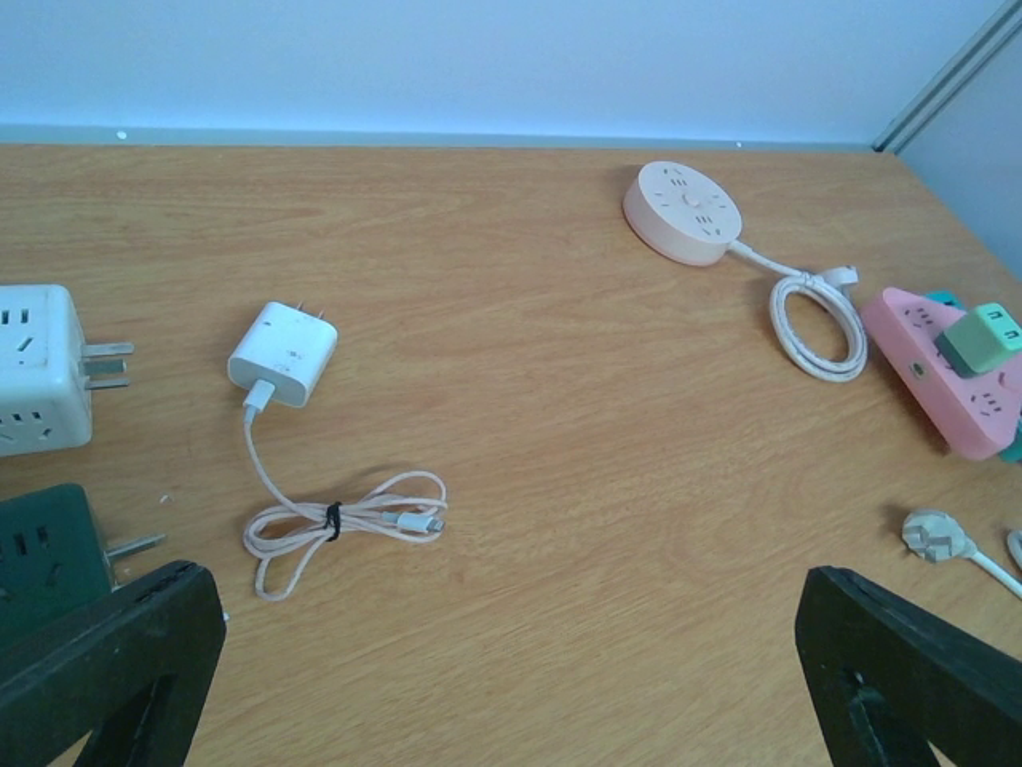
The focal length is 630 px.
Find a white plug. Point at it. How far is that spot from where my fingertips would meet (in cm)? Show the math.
Where the fingertips would meet: at (510, 600), depth ≈ 9.5 cm
White plug: at (51, 371), depth ≈ 24.5 cm
Forward = object depth - fingertip depth = 24.5 - 9.5 = 15.0 cm
Right of the fingertips ≈ -18.0 cm
Down from the fingertips ≈ -3.7 cm
Total distance = sqrt(forward^2 + right^2 + down^2) = sqrt(15.0^2 + (-18.0)^2 + (-3.7)^2) = 23.7 cm
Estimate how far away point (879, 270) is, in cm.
63.7
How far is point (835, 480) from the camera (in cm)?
44.3
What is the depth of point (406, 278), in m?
0.413
